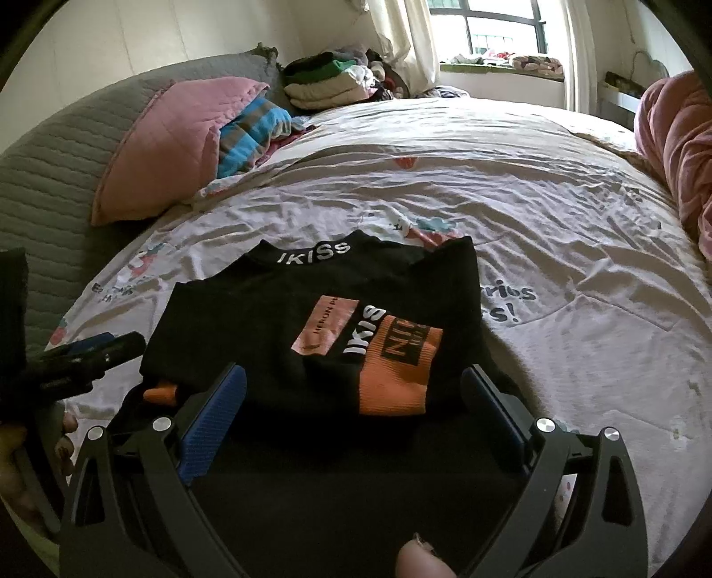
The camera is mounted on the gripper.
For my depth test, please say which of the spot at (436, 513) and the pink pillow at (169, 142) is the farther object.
the pink pillow at (169, 142)

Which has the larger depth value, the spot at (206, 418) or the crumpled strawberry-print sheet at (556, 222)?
the crumpled strawberry-print sheet at (556, 222)

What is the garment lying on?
A bed with a rumpled sheet

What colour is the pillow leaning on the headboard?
Pink

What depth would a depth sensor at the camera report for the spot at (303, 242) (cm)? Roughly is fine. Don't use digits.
thirty-seven centimetres

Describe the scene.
A black garment with white lettering and orange patches lies on a bed with a rumpled, printed sheet, in front of the gripper's jaws. A padded headboard, a pillow and piled fabrics are on the left, with a bright window behind. Part of a hand and another dark device show at the left edge, and a fingertip is visible at the bottom.

